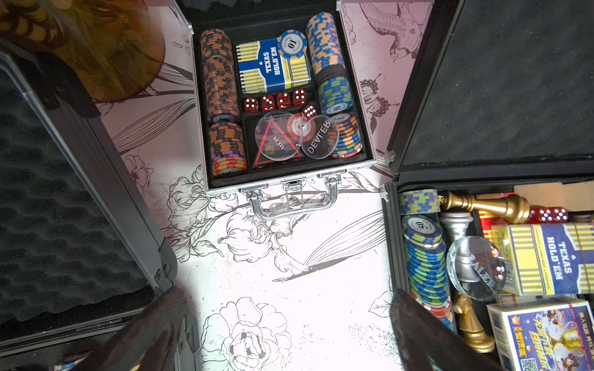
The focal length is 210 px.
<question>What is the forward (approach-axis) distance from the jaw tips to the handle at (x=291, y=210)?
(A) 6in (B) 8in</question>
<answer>(A) 6in</answer>
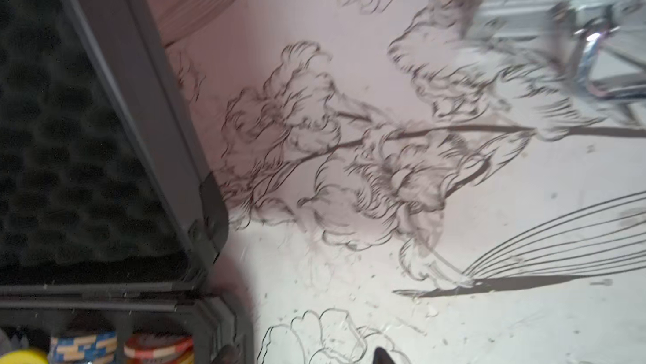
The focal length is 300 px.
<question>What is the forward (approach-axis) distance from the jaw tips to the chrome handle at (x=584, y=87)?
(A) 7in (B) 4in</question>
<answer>(B) 4in</answer>
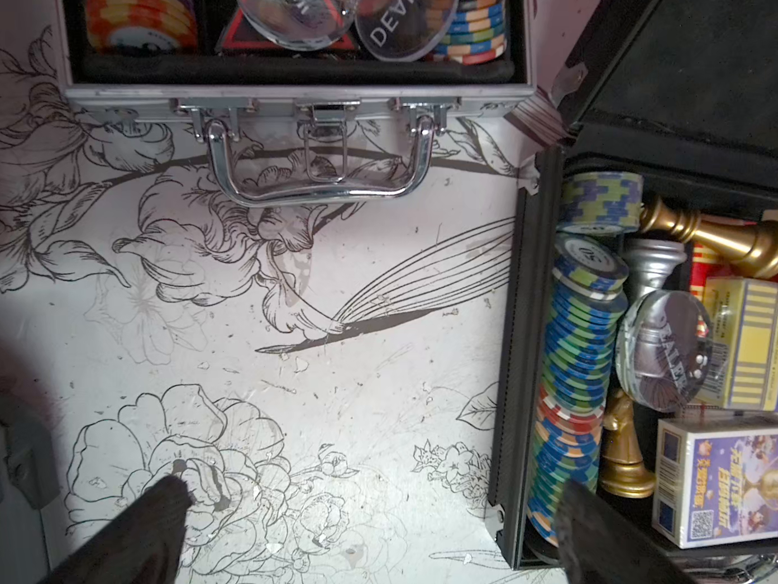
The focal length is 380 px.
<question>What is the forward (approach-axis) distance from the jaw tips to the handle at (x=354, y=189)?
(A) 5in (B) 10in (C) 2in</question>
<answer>(A) 5in</answer>
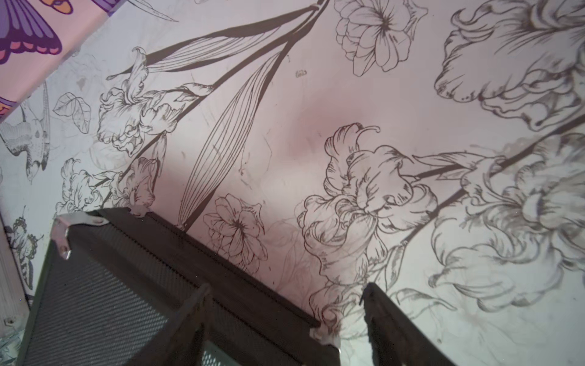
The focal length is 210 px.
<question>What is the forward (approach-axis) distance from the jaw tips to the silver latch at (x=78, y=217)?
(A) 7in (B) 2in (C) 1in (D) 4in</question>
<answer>(B) 2in</answer>
